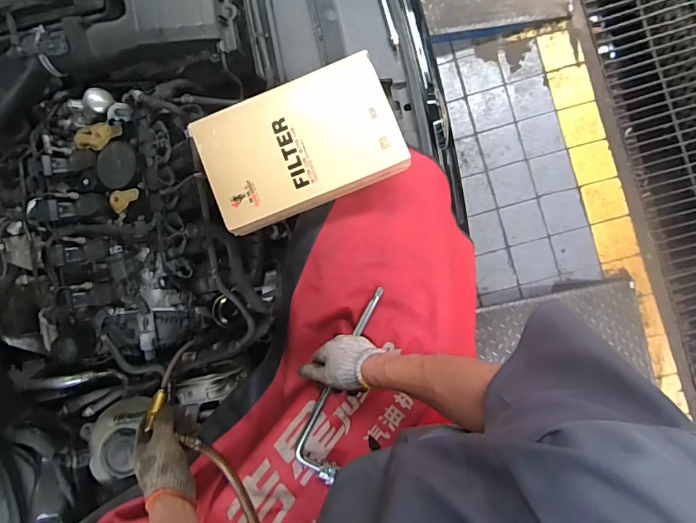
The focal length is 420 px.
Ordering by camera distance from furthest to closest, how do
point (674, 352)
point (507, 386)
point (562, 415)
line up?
point (674, 352), point (507, 386), point (562, 415)

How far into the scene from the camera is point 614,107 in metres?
1.531

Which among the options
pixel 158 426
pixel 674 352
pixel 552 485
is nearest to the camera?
pixel 552 485

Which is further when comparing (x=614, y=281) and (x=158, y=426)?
(x=614, y=281)

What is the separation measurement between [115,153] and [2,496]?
586 mm

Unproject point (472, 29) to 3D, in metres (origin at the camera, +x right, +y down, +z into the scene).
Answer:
(0.454, -0.849, 1.545)

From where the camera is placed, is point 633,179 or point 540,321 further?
point 633,179

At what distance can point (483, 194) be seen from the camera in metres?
1.562

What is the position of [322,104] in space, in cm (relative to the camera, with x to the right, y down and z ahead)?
(-4.3, -26.2, 70.4)

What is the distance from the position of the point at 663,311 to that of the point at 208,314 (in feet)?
4.781

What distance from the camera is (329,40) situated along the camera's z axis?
2.640 ft

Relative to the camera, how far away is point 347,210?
0.766 meters

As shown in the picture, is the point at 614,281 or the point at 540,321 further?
the point at 614,281

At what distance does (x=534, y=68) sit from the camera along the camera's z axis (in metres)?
1.557

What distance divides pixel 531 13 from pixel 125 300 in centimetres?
164.0

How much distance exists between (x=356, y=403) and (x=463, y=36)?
1402 mm

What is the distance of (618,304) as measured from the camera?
1.427m

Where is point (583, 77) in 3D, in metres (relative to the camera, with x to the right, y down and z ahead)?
(0.854, -0.667, 1.531)

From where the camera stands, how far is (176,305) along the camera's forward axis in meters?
0.795

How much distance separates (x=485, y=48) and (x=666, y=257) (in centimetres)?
99.3

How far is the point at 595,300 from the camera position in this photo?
1448mm

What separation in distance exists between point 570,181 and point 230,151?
1.286 meters

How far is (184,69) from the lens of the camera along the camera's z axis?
2.719ft
